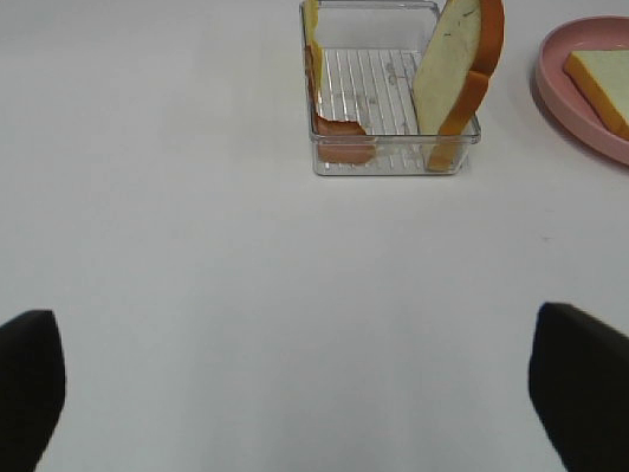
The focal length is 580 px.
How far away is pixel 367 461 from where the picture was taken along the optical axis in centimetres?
34.4

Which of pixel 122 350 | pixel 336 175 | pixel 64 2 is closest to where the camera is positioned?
pixel 122 350

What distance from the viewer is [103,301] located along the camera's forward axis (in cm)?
39.1

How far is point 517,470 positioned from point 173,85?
1.336ft

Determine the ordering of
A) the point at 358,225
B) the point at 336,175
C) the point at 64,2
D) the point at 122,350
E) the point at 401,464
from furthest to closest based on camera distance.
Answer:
1. the point at 64,2
2. the point at 336,175
3. the point at 358,225
4. the point at 122,350
5. the point at 401,464

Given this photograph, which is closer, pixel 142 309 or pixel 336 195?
pixel 142 309

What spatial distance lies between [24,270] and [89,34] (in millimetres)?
277

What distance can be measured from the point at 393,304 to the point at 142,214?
19.7 centimetres

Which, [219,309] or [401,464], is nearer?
[401,464]

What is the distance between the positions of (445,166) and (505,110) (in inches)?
4.46

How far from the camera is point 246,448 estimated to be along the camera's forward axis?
0.342 meters

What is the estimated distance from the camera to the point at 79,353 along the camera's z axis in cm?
36.9

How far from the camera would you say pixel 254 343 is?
1.252 ft

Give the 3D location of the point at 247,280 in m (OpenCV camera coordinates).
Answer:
(-0.047, 0.031, 0.410)

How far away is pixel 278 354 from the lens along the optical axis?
14.89 inches

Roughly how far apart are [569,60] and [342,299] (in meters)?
0.351

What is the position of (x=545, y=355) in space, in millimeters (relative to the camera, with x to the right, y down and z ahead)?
(45, 23, 119)

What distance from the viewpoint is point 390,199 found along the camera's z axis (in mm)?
466

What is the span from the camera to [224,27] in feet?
1.928

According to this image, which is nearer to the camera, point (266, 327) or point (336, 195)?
point (266, 327)

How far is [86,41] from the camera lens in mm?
556

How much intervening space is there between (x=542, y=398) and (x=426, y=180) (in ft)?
1.220

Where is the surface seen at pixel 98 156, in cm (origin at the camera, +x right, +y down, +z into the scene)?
(-17.6, -6.5, 46.9)
